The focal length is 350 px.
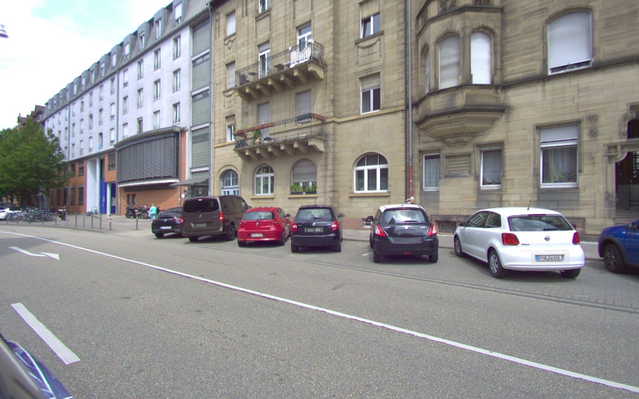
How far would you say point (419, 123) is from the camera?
1450 centimetres

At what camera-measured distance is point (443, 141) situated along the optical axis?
46.3 feet

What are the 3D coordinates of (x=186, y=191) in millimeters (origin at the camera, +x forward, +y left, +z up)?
(27198, 10552, 606)

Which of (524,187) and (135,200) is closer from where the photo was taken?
(524,187)

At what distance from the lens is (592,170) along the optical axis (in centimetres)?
1109

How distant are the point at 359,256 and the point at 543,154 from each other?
25.0 ft

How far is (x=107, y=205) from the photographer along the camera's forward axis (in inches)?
1534

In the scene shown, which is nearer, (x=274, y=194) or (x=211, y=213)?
(x=211, y=213)

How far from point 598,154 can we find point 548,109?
2.05 meters

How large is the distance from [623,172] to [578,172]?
2802 mm

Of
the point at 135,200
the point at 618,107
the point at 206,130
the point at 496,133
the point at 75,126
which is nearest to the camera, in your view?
the point at 618,107

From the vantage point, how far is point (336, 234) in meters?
10.7

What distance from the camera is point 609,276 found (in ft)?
24.4

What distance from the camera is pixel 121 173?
3344 cm

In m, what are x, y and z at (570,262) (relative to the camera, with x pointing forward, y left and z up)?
(6.83, -4.86, -1.19)

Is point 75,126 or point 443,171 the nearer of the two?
point 443,171

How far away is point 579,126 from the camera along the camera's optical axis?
11482 millimetres

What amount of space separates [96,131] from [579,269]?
1883 inches

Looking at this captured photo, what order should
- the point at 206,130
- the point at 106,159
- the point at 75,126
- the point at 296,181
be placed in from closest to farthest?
1. the point at 296,181
2. the point at 206,130
3. the point at 106,159
4. the point at 75,126

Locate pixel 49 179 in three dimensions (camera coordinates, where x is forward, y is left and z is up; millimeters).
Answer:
(42955, 34069, 2447)

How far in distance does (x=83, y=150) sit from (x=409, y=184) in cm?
4583

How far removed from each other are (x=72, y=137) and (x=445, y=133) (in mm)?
52915

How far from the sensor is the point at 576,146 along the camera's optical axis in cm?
1201
